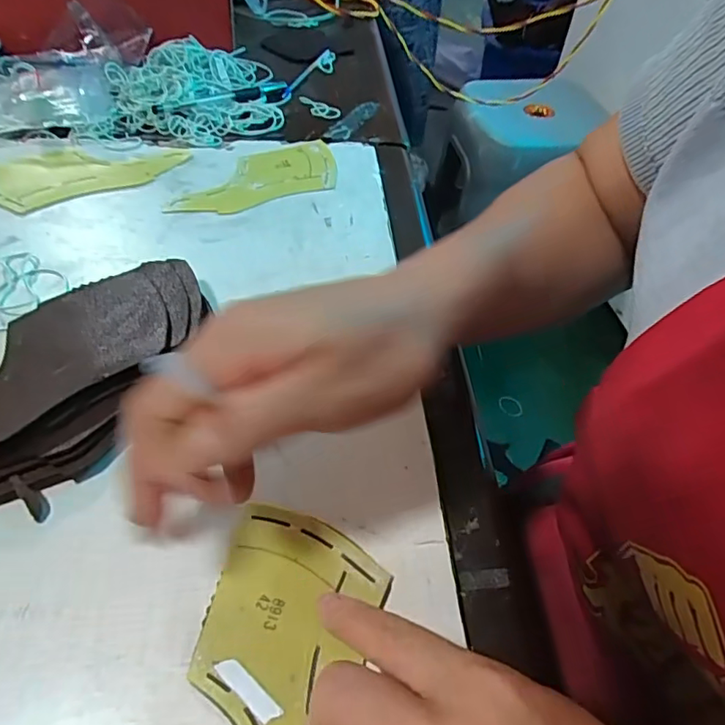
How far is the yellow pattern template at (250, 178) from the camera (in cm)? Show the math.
Edge pixels: (163, 210), (336, 166)
True size ~ 14.5 cm
Size in the image = sqrt((336 - 163)**2 + (210 - 166)**2) = 179 px
Focal length ~ 550 px
Depth = focal length * true size / size in the image = 550 * 14.5 / 179 = 44.6 cm
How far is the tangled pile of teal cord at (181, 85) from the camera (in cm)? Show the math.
Edge pixels: (108, 83), (285, 101)
True size ~ 16.7 cm
Size in the image = sqrt((285 - 108)**2 + (101 - 83)**2) = 178 px
Depth = focal length * true size / size in the image = 550 * 16.7 / 178 = 51.6 cm
